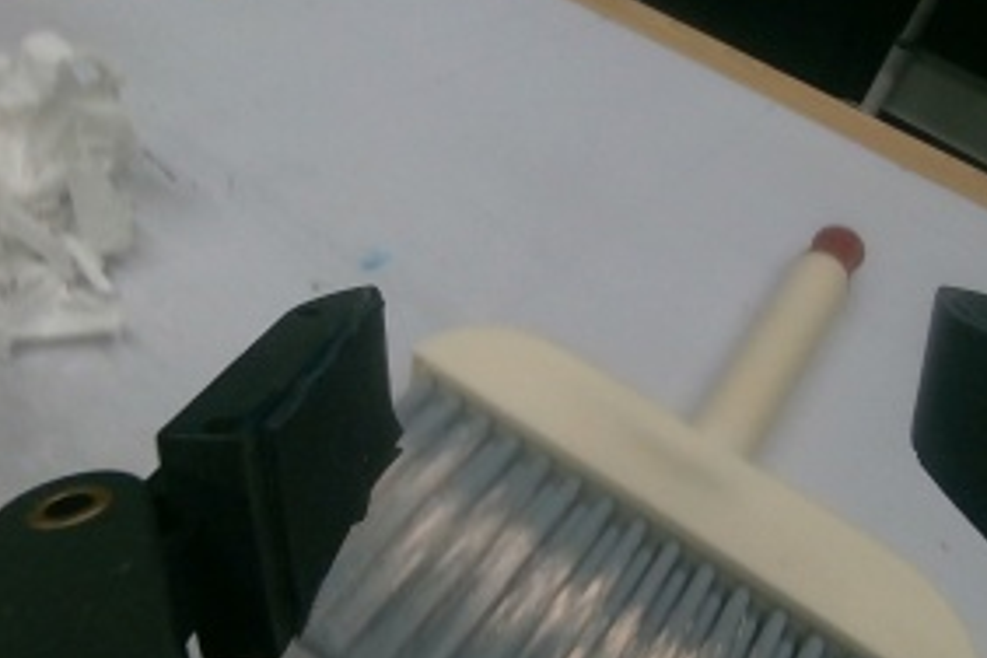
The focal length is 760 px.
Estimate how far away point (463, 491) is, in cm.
19.2
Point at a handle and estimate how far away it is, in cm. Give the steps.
Location: (736, 414)
Edge pixels: (756, 323), (810, 355)
Size in pixels = sqrt((810 - 756)^2 + (355 - 323)^2) = 63 px
Physical size ≈ 2.2 cm
Depth = focal length * physical size / size in pixels = 760 * 2.2 / 63 = 26.5 cm
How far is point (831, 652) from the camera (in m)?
0.17
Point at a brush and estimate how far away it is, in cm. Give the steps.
Location: (593, 582)
Edge pixels: (305, 641), (808, 502)
Size in pixels = sqrt((808 - 305)^2 + (641 - 502)^2) = 522 px
Physical size ≈ 12.4 cm
Depth = focal length * physical size / size in pixels = 760 * 12.4 / 522 = 18.1 cm
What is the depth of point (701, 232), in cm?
32.0
